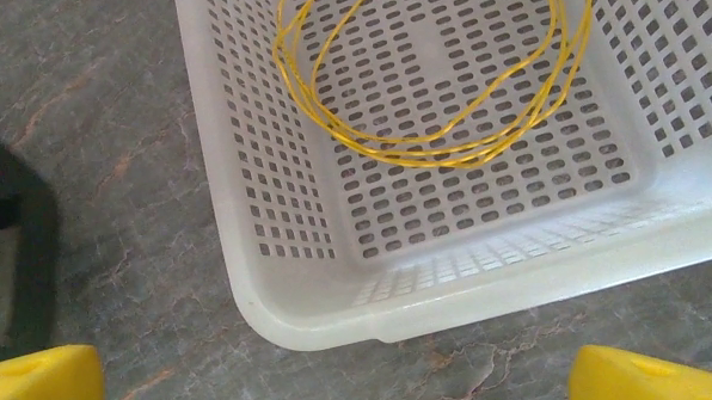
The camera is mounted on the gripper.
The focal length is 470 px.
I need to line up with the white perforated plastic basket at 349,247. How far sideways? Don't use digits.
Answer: one centimetre right
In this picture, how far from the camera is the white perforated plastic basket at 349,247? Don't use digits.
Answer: thirty-one centimetres
